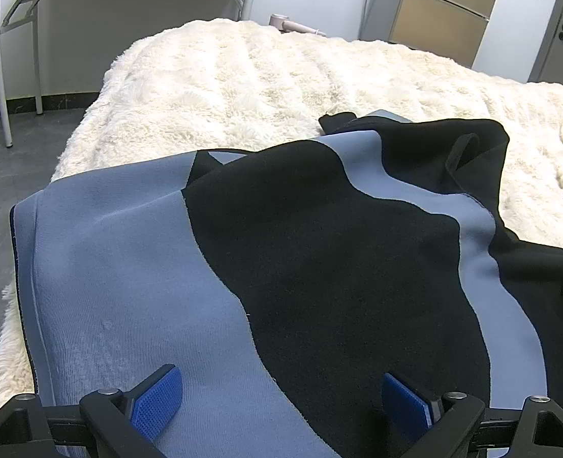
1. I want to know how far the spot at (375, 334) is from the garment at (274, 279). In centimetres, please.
6.1 cm
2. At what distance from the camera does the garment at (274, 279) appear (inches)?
8.0 in
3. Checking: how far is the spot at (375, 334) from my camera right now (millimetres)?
189 mm
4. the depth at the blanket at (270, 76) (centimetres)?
50.1 cm
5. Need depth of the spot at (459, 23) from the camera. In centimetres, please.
122.8 cm
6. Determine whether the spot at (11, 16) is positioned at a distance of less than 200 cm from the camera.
yep
